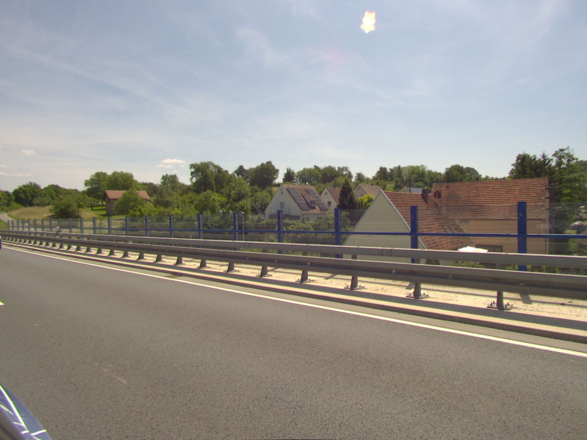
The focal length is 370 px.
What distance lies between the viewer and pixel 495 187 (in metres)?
52.2

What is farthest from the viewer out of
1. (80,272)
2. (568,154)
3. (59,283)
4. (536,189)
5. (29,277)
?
(568,154)

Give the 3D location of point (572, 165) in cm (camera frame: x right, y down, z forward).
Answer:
(5211, -983, 6755)

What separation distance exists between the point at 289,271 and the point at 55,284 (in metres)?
5.72

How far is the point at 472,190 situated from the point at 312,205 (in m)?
26.8

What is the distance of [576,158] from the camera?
66731 millimetres

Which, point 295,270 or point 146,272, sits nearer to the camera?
point 295,270

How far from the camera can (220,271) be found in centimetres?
999

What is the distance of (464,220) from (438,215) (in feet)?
45.3

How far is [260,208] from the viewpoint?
70970 mm

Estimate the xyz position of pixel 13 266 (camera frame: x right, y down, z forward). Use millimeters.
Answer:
(-10001, 1595, 13234)

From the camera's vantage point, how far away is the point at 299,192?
6853cm

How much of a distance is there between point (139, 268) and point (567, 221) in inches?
2589

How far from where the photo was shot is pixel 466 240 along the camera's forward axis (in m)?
40.8

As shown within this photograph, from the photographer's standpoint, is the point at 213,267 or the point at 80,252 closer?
the point at 213,267

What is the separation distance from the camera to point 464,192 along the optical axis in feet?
179

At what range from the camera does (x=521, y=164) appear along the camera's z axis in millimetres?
60080

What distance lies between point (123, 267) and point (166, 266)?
190 cm

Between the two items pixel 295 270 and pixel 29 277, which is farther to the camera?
pixel 29 277

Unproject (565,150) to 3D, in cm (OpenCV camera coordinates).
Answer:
(5172, -1278, 6869)

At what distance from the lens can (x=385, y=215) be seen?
1326 inches

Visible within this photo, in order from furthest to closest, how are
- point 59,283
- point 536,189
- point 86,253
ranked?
point 536,189 > point 86,253 > point 59,283

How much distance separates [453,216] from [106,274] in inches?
2011
